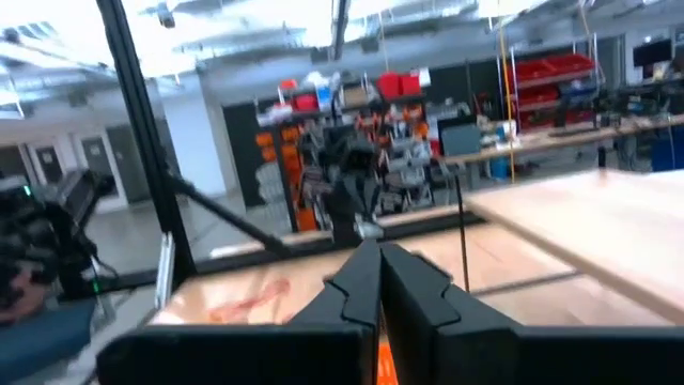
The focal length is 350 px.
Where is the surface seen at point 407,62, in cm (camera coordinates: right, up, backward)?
(65.7, 134.8, -358.3)

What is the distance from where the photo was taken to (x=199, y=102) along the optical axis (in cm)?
366.0

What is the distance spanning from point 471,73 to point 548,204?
361.6 centimetres

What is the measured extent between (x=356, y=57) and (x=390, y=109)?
176.0cm

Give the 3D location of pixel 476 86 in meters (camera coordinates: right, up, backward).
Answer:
(1.359, 1.101, -3.564)

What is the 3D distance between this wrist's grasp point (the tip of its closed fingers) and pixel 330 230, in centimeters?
70.4

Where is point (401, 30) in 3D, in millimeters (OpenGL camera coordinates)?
(588, 1671, -3558)

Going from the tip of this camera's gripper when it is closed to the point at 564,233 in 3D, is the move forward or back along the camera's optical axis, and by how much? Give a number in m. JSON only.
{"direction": "forward", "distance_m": 0.170}

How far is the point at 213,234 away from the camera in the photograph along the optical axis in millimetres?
3314

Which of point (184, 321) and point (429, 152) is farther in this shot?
point (429, 152)

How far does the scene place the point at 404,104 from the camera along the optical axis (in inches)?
82.65

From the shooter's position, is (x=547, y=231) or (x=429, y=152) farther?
(x=429, y=152)

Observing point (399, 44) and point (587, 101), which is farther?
point (399, 44)

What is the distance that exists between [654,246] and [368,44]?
3703 millimetres

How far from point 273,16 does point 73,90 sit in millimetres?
2106

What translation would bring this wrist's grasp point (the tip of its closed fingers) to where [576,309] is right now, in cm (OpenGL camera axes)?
(26.7, -12.1, -30.2)

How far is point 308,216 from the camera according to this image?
2554 millimetres

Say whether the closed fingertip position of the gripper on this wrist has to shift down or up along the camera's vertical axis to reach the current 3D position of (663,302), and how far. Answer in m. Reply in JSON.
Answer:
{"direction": "down", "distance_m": 0.041}

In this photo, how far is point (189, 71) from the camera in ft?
11.86

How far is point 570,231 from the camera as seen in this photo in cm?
28.1

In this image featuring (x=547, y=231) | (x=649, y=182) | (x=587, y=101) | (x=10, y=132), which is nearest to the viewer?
(x=547, y=231)

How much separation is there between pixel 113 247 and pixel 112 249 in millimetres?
25

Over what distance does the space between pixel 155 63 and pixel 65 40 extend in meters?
0.74

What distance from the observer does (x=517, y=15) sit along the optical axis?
11.509 ft

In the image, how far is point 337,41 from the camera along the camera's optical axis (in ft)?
11.71

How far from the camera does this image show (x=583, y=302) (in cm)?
42.4

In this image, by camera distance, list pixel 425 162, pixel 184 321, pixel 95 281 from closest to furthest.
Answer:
pixel 184 321, pixel 95 281, pixel 425 162
